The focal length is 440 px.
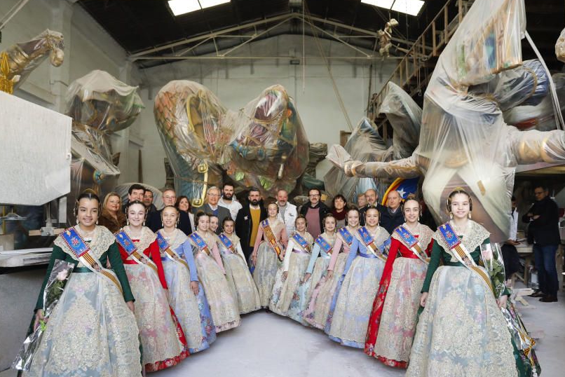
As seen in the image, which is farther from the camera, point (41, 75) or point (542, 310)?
point (41, 75)

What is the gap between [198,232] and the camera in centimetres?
462

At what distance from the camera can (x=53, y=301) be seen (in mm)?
2598

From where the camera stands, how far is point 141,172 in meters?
14.0

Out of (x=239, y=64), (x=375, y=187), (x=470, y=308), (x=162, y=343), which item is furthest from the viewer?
(x=239, y=64)

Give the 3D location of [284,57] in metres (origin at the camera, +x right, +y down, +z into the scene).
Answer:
(0.05, -4.00, 13.62)

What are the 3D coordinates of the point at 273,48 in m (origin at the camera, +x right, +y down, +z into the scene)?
(-0.29, -4.58, 14.66)

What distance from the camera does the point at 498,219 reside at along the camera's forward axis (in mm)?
3750

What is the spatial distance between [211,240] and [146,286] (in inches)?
50.6

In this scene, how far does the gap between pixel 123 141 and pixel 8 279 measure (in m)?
10.2

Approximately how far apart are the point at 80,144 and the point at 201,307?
412cm

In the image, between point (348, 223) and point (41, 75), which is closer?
point (348, 223)

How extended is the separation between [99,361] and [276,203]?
11.6 feet

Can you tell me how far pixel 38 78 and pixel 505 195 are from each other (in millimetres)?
9119

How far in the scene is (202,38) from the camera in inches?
524

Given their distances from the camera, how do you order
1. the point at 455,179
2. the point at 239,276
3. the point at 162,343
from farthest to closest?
the point at 239,276, the point at 455,179, the point at 162,343

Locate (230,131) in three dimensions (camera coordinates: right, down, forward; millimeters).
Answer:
(-1014, -1104, 8606)

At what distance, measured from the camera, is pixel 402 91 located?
6.65 m

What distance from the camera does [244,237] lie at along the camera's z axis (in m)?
6.00

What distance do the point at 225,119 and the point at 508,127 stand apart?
5904mm

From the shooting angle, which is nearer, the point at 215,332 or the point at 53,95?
the point at 215,332

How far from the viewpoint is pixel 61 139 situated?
13.4 feet

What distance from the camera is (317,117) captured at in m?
14.3
